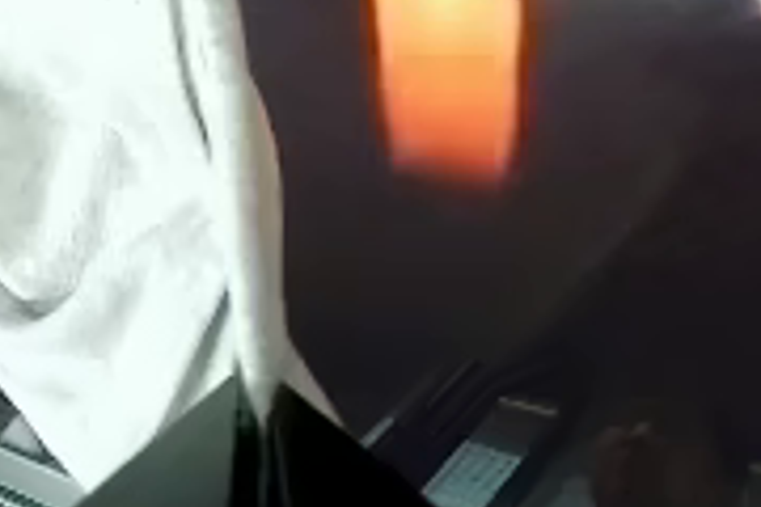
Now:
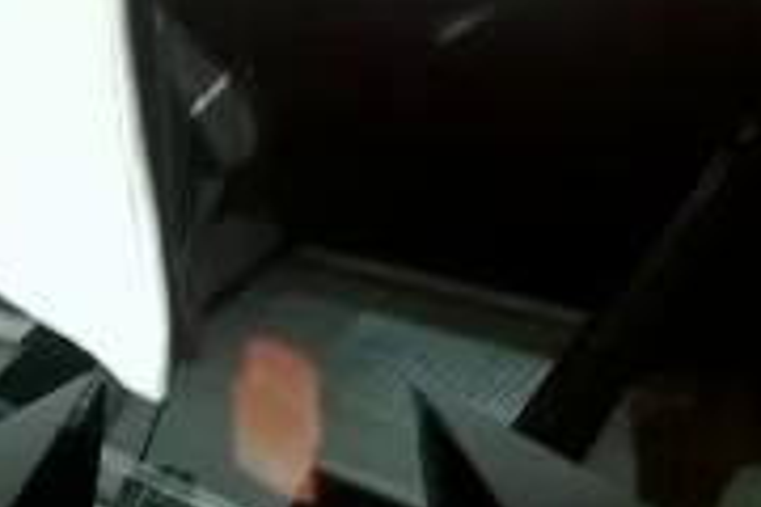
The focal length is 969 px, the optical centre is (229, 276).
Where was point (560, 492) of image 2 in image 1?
on the gripper
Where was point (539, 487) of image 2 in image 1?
on the gripper
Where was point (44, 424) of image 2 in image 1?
on the gripper
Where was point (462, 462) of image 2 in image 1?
on the gripper
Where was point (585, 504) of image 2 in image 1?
on the gripper
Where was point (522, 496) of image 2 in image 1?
on the gripper
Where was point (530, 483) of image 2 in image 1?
on the gripper
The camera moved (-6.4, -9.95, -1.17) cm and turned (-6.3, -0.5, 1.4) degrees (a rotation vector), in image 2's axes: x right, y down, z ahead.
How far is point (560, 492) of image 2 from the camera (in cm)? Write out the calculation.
In image 1: it moves with the camera, so can't triangulate
Depth ≈ 11.8 cm
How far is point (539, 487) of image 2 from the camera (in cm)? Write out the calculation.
In image 1: it moves with the camera, so can't triangulate
Depth ≈ 11.9 cm
